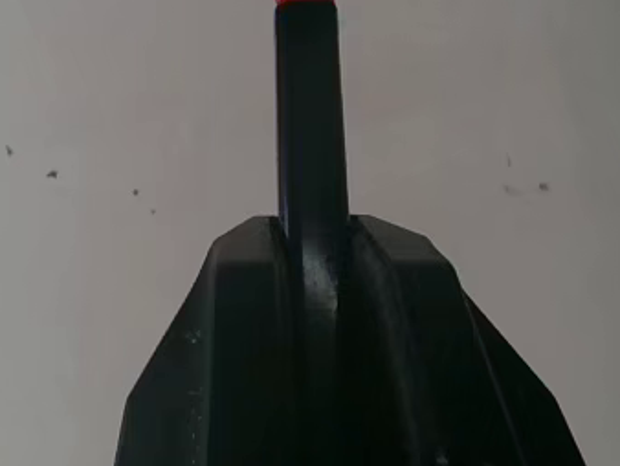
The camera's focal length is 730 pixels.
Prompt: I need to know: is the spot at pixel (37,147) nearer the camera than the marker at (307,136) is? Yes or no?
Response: No

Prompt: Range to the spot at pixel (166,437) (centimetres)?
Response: The distance from the camera to the spot at pixel (166,437) is 6.2 centimetres.

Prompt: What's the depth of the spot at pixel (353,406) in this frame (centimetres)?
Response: From where the picture was taken, the spot at pixel (353,406) is about 7.9 centimetres away.

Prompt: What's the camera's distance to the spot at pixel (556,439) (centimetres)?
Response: Relative to the camera, the spot at pixel (556,439) sits at a depth of 6.6 centimetres.

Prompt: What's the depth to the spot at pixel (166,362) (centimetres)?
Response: The spot at pixel (166,362) has a depth from the camera of 6.9 centimetres.

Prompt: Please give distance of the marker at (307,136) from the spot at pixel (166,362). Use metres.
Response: The distance from the marker at (307,136) to the spot at pixel (166,362) is 0.038 metres.

